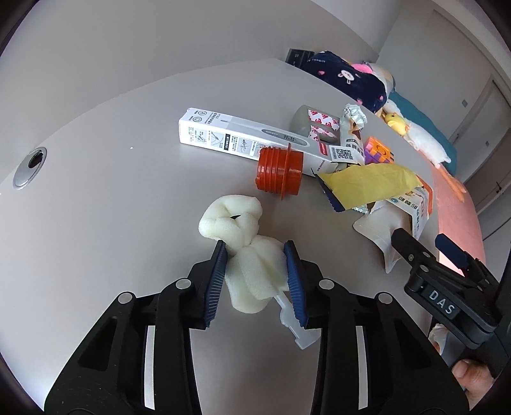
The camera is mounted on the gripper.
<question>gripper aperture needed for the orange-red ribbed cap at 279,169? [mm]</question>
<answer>32</answer>
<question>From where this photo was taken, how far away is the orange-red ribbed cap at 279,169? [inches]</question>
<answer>5.3</answer>
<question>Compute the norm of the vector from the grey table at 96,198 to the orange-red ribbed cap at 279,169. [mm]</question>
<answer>148</answer>
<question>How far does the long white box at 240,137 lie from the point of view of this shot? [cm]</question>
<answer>16.2</answer>
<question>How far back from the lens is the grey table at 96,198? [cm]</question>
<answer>12.1</answer>
